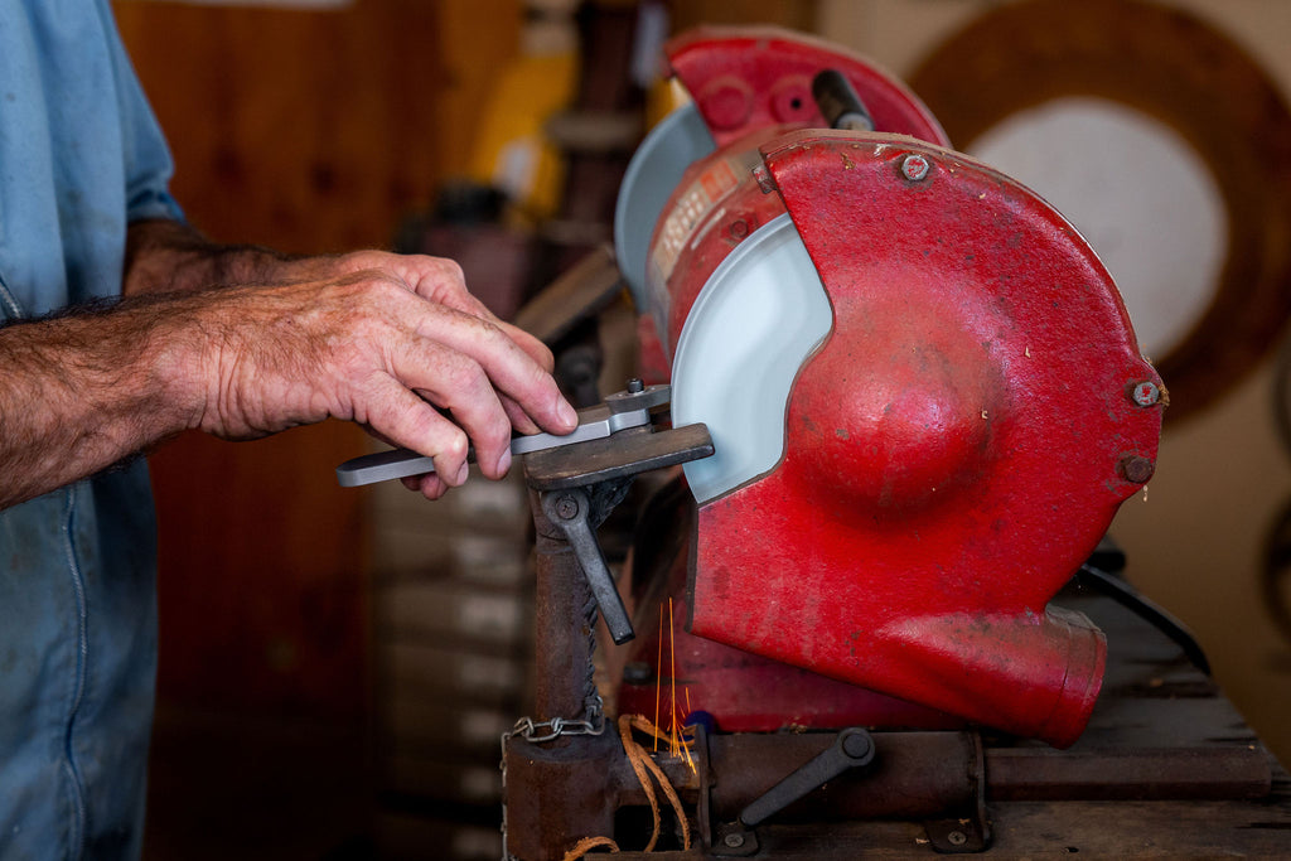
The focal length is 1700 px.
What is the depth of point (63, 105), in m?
0.94
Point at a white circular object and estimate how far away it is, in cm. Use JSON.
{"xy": [748, 354], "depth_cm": 77.7}
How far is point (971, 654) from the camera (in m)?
0.78
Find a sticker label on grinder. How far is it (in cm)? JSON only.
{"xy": [687, 227], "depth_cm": 88.8}
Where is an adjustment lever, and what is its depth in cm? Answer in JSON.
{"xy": [589, 556], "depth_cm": 76.8}
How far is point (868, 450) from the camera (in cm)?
74.6
